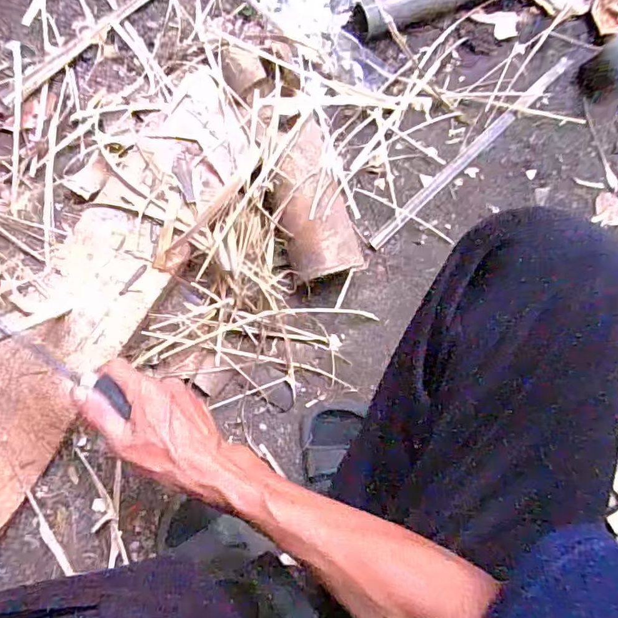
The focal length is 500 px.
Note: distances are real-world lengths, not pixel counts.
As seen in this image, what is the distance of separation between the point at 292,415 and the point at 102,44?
0.51 m

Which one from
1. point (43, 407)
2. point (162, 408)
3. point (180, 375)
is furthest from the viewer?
point (180, 375)

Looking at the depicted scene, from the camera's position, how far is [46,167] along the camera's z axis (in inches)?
22.42

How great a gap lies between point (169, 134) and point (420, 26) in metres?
0.37

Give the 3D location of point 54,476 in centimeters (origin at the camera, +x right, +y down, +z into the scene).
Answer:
(-29.0, 18.9, 56.3)

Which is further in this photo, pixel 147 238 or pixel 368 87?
pixel 368 87

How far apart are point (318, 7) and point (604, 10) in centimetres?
40.4

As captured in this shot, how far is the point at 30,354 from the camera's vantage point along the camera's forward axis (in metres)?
0.52

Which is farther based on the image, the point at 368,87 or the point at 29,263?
the point at 368,87

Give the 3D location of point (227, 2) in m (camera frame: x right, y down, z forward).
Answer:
(-0.103, -0.386, 0.608)

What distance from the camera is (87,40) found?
1.920 ft

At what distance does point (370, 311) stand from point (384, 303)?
2.1cm

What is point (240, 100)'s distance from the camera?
0.56 meters

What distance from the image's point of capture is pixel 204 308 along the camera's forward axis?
58.6 centimetres

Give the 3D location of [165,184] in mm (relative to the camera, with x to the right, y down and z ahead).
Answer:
(-159, -138, 538)

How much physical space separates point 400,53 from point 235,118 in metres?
0.26

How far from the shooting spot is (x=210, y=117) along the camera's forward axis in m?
0.55

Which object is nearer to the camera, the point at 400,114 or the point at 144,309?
the point at 144,309

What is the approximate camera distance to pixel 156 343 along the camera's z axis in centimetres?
58.6

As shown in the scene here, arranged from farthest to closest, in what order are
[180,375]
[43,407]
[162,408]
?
[180,375] → [43,407] → [162,408]

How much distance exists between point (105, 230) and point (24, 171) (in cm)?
14.0

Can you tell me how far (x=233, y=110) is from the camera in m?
0.56

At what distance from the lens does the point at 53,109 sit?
58.0cm
